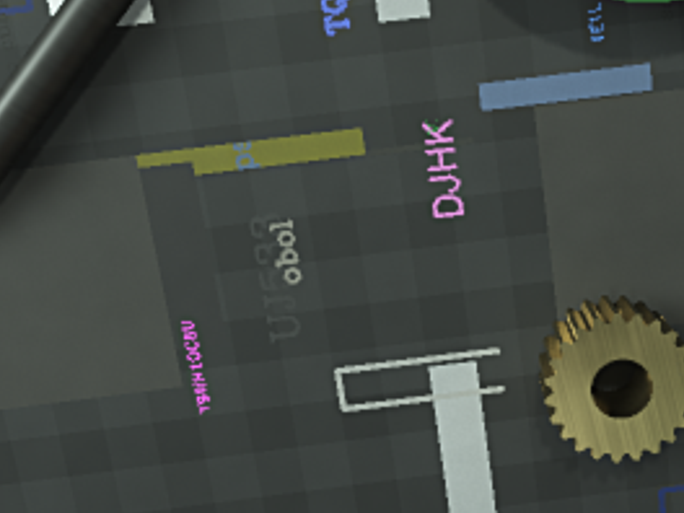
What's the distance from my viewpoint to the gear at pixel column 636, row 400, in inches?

8.6 in

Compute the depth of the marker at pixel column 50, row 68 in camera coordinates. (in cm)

23.1 cm

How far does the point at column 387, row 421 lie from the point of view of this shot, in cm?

24.6 cm

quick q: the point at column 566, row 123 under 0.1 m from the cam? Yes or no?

no

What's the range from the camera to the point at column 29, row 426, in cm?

26.5 cm

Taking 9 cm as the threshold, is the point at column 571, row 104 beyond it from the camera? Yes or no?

yes

